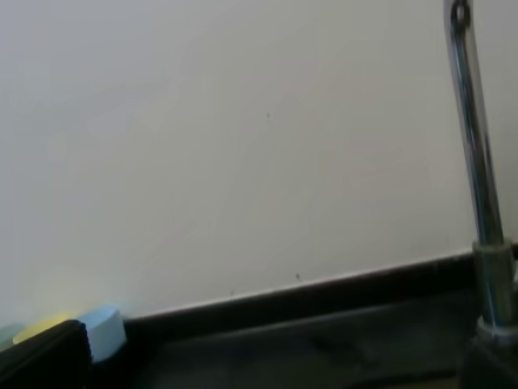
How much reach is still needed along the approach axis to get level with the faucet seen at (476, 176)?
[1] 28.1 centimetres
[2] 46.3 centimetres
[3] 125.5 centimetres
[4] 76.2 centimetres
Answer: 1
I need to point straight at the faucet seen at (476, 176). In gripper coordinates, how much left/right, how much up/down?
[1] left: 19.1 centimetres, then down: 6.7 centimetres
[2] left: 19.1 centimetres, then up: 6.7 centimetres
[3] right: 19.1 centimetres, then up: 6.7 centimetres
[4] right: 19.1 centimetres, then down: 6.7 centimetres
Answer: 4
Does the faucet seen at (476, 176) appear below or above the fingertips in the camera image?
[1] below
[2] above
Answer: 2
